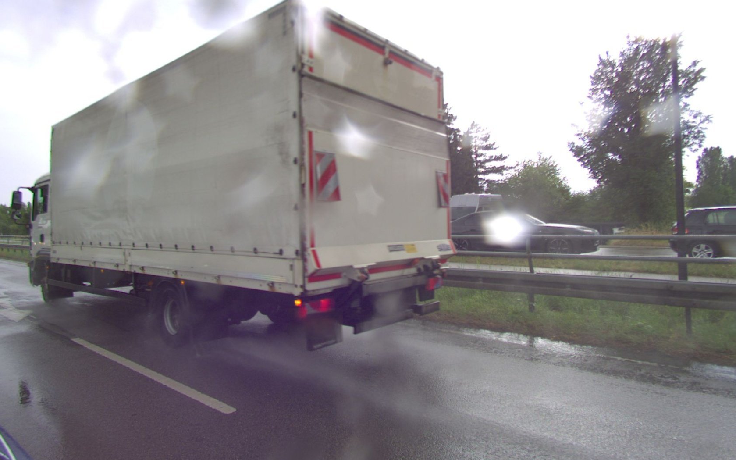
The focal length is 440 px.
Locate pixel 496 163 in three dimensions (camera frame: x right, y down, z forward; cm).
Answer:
(90, -45, 310)

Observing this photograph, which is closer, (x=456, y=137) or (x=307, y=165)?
(x=456, y=137)

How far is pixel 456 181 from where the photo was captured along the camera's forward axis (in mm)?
2837

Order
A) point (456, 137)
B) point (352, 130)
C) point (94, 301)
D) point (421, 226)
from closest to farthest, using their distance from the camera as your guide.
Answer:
point (456, 137)
point (421, 226)
point (352, 130)
point (94, 301)

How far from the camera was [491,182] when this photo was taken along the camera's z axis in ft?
9.82

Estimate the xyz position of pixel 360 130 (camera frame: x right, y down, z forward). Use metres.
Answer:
(-0.06, -0.72, 3.27)

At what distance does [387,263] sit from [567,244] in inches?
97.6

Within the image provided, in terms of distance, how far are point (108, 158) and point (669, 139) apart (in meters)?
29.6

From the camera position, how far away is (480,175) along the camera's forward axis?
299 centimetres

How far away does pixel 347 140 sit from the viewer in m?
3.39

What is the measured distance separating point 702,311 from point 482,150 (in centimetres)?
581

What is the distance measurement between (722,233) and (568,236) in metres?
2.27

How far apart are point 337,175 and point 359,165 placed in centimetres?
24

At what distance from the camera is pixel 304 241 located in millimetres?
3650

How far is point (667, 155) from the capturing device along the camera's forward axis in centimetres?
2827

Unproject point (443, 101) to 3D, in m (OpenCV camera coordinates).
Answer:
(0.48, -0.80, 2.83)

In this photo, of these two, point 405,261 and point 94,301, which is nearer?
point 405,261

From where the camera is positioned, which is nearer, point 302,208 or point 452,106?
point 452,106

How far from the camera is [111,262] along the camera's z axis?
615 centimetres

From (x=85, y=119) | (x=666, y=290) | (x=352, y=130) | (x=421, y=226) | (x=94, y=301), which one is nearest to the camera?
(x=421, y=226)

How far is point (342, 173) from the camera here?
3420 millimetres

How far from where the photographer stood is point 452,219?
2818 millimetres

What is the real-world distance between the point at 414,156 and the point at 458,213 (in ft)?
1.61
